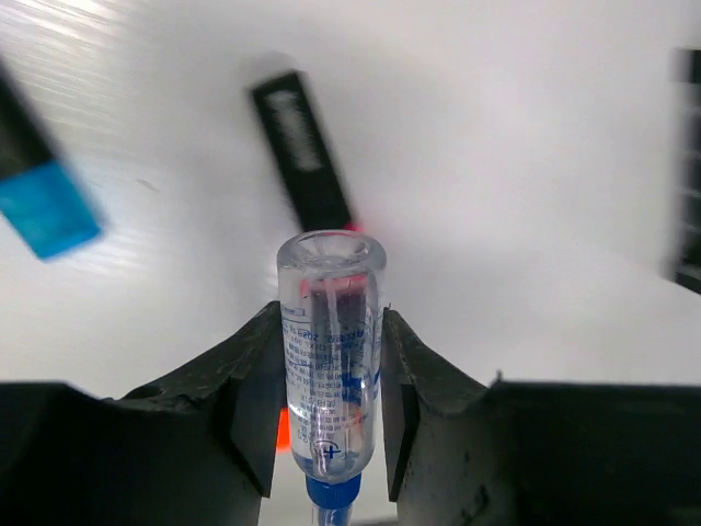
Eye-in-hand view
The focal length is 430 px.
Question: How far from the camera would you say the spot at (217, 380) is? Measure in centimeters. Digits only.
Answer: 8.0

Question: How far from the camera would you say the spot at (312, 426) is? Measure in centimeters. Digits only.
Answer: 14.1

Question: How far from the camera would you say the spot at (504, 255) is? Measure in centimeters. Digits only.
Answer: 27.1

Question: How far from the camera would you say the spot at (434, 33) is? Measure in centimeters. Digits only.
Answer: 19.2

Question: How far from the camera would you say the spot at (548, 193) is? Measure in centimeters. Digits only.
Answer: 26.1

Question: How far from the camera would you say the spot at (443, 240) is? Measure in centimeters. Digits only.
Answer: 24.8

